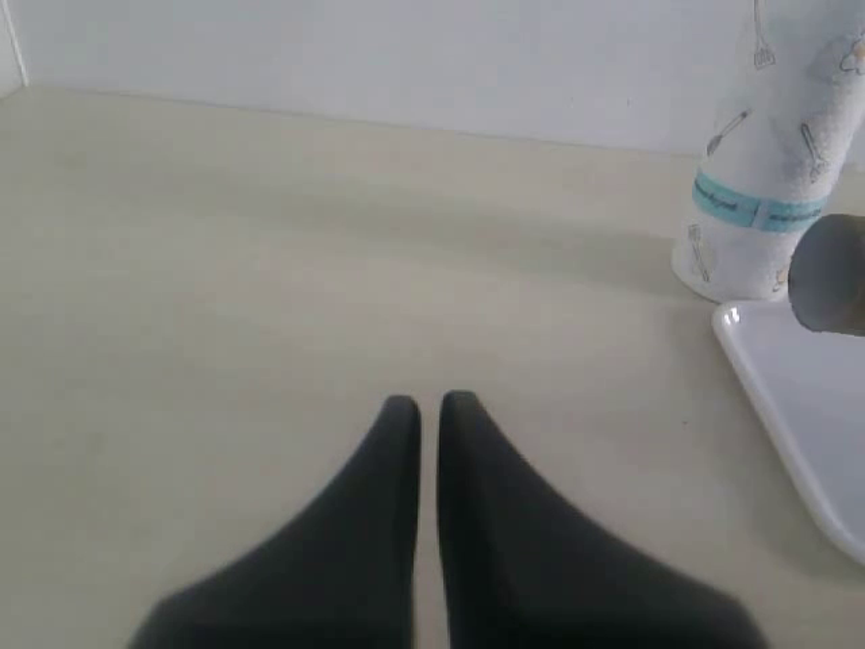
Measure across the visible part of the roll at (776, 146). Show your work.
True size ≈ 7.4 cm
Endpoints: (721, 128), (841, 169)
Size in the image = √((841 − 721)² + (169 − 128)²) = 127 px
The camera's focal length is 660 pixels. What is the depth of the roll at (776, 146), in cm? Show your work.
Distance = focal length × true size / size in the image = 660 × 7.4 / 127 = 38.5 cm
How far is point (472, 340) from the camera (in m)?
0.385
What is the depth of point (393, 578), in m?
0.061
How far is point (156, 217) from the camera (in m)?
0.471
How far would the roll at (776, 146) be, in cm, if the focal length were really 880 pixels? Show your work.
Distance = focal length × true size / size in the image = 880 × 7.4 / 127 = 51.3 cm
